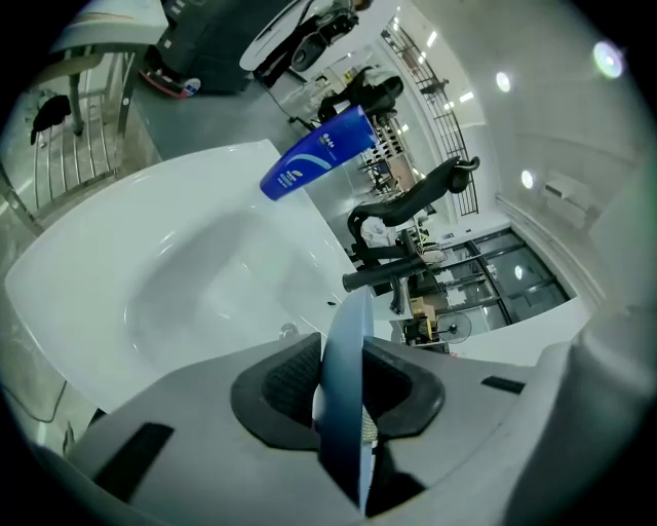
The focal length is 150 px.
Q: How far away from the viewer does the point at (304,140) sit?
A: 166 millimetres
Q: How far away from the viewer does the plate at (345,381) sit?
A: 85 millimetres
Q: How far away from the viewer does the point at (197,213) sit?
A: 139 millimetres
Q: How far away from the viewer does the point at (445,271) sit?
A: 4117 millimetres
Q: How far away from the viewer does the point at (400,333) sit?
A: 2672 millimetres
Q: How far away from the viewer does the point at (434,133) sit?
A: 3274 millimetres
